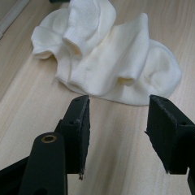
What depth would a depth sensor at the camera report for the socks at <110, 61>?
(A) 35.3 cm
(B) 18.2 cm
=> B
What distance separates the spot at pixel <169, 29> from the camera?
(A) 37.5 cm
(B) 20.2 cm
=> B
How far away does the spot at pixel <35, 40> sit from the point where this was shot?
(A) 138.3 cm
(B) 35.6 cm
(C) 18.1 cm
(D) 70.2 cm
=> C
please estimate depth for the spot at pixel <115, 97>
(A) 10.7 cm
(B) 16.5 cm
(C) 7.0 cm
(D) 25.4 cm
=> B
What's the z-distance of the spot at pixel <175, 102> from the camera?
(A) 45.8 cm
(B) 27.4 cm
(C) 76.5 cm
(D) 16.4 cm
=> D
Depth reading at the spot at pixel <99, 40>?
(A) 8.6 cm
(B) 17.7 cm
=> B
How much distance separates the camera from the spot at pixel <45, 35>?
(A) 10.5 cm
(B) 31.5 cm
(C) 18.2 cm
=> C
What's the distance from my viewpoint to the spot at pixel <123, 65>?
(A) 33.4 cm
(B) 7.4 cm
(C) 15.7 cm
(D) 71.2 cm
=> C
